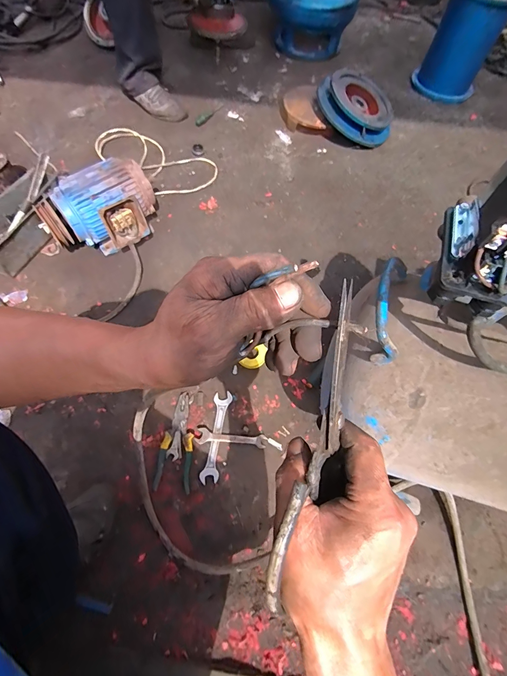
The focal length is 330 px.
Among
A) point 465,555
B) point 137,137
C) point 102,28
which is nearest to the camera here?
point 465,555

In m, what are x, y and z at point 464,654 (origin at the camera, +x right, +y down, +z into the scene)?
(0.365, 0.548, 0.579)

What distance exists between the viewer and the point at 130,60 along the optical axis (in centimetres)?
113.6

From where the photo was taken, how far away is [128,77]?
3.878ft

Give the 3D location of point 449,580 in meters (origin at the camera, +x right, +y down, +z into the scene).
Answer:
(0.369, 0.455, 0.630)

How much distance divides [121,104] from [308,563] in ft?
5.06

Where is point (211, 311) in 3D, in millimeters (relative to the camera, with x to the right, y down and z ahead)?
(-24, -15, 189)

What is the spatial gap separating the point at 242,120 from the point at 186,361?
4.396 ft

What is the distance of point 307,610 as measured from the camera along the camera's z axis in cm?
18.3

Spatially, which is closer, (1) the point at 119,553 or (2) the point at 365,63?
(1) the point at 119,553

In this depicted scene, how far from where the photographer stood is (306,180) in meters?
1.12

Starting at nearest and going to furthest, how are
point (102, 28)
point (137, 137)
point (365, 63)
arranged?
point (137, 137) → point (102, 28) → point (365, 63)

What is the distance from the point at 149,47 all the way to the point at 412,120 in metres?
1.03

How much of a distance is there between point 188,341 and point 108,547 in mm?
609

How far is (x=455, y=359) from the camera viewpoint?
0.39 meters

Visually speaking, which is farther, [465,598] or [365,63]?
[365,63]

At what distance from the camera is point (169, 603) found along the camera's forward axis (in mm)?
587

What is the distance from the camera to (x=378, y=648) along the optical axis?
7.28 inches

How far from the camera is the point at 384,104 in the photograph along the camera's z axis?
1.25 m

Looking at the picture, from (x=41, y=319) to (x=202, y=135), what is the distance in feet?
3.80

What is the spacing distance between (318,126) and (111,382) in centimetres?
129.3

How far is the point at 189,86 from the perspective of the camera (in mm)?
1359

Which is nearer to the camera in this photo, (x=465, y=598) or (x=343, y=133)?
(x=465, y=598)
